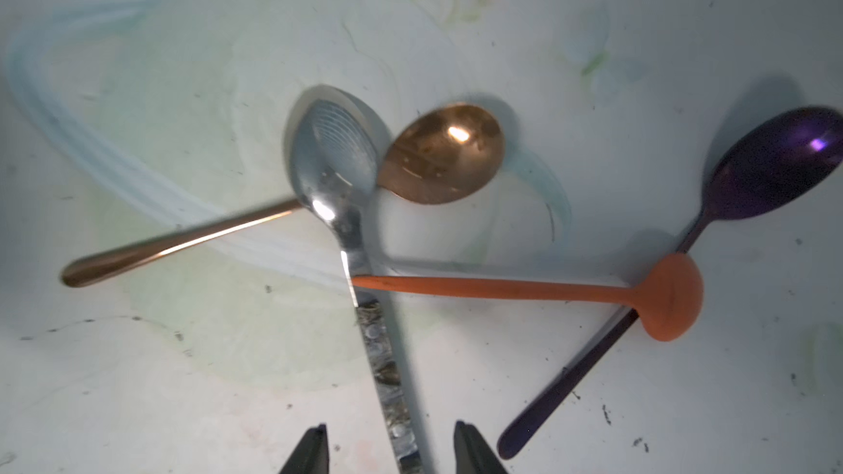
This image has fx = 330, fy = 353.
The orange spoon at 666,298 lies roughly 156 mm from the fingertips.
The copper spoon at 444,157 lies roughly 108 mm from the fingertips.
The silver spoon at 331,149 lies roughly 117 mm from the fingertips.
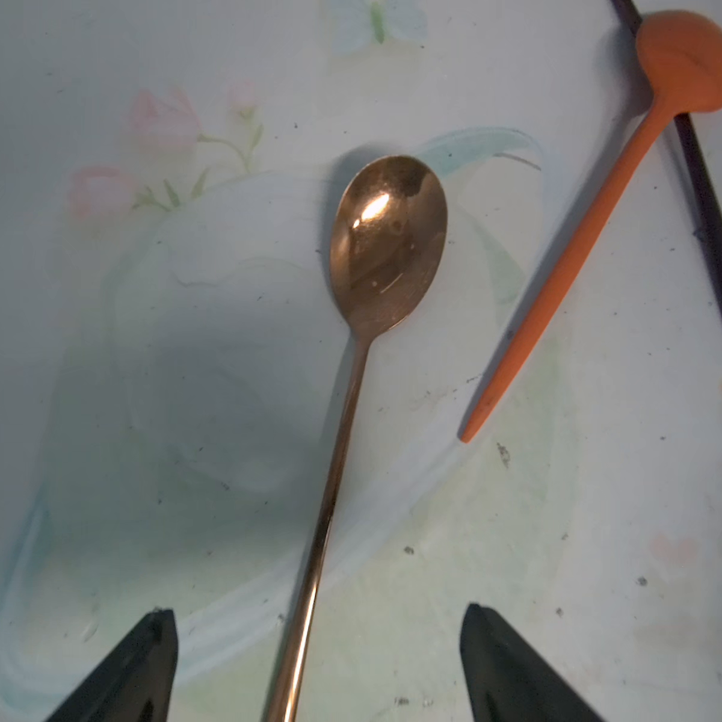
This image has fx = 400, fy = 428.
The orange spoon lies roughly 214 mm from the fingertips.
